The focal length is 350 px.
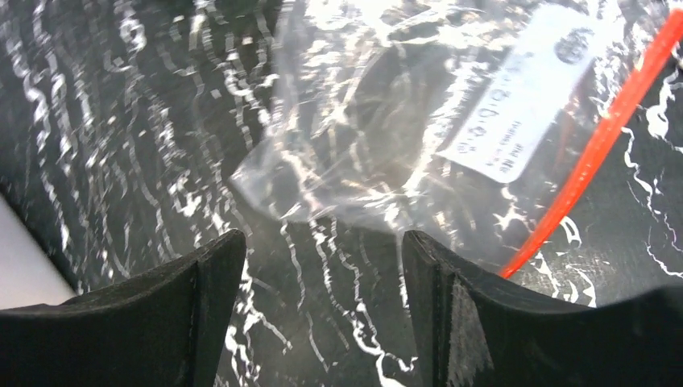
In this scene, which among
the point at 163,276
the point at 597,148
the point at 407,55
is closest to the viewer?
the point at 163,276

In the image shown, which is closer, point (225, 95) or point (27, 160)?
point (225, 95)

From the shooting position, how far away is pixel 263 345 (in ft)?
1.074

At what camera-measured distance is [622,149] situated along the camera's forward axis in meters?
0.237

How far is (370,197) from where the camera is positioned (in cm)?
29.5

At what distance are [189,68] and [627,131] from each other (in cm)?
38.0

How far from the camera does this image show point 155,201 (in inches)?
14.51

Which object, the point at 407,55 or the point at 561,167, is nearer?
the point at 561,167

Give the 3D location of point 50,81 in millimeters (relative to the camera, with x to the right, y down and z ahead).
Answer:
(-356, -141, 421)

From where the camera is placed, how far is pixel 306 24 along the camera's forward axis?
0.312 meters

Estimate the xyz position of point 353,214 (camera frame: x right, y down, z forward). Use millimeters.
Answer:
(10, 15, 299)

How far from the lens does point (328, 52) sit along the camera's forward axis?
0.306 m

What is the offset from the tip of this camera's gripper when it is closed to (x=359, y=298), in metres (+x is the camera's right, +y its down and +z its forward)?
(0.023, 0.069, 0.148)

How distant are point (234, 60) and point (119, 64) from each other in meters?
0.153

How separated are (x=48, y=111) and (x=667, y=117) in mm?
608

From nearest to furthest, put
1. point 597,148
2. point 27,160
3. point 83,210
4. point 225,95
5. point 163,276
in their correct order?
point 163,276, point 597,148, point 225,95, point 83,210, point 27,160

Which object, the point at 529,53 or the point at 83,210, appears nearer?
the point at 529,53

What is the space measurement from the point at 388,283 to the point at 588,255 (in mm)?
146

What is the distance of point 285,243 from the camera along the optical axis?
320 millimetres

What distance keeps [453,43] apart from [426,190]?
117 millimetres

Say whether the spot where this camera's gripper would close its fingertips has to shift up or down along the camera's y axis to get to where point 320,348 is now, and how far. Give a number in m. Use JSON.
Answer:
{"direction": "down", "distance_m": 0.117}

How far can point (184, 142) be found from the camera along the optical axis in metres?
0.356

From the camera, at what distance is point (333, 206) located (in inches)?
12.01

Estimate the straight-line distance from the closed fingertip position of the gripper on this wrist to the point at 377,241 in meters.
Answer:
0.150

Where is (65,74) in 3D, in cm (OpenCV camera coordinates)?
(-33.0, -14.6, 41.3)

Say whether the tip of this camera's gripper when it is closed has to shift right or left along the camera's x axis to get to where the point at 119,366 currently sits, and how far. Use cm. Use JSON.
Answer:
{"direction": "left", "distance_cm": 2.8}

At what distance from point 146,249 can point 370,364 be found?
0.262 m
